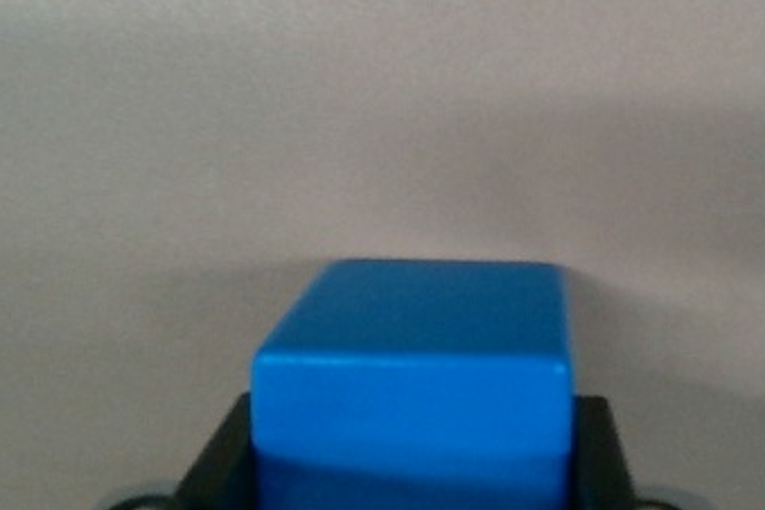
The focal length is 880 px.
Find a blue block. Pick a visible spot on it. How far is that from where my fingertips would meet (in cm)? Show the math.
Where the fingertips would meet: at (428, 445), depth ~ 16.4 cm
Blue block: at (414, 382), depth ~ 13.1 cm
Forward = object depth - fingertip depth = 13.1 - 16.4 = -3.3 cm
Right of the fingertips ~ 0.0 cm
Down from the fingertips ~ -2.1 cm
Straight-line distance = sqrt(forward**2 + right**2 + down**2) = sqrt((-3.3)**2 + 0.0**2 + (-2.1)**2) = 3.9 cm
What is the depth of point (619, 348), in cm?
17.5
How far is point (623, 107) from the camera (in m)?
0.168
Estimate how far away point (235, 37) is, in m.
0.173
